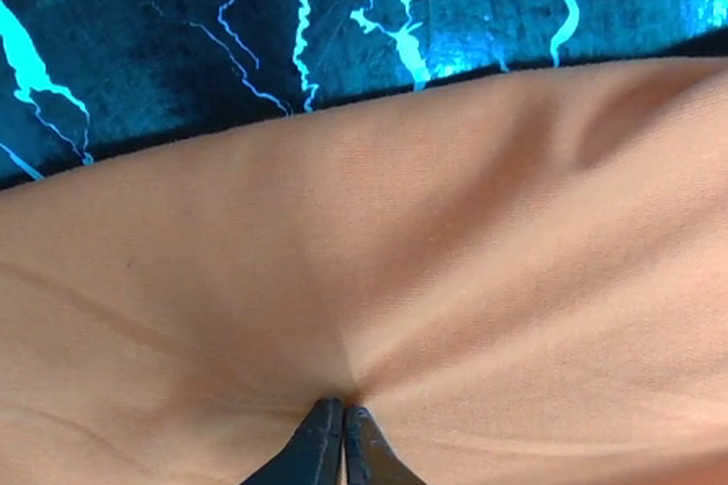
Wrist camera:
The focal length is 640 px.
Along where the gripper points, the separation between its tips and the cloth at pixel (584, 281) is 0.017 m.
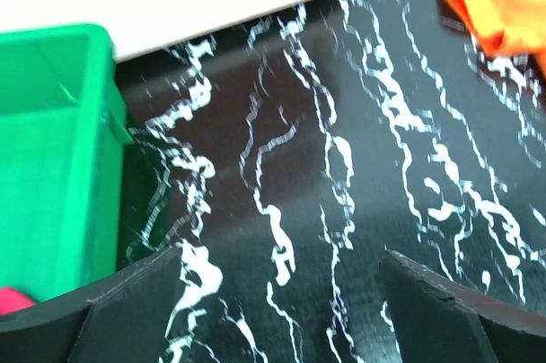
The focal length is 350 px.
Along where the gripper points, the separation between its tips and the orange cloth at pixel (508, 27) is 0.214 m.
